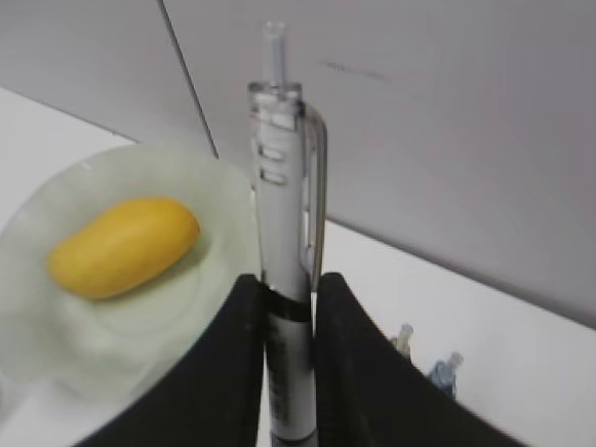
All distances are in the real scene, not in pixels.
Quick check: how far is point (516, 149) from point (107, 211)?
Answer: Roughly 30.3cm
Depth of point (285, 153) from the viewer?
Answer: Roughly 10.4cm
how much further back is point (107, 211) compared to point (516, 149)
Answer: Roughly 13.5cm
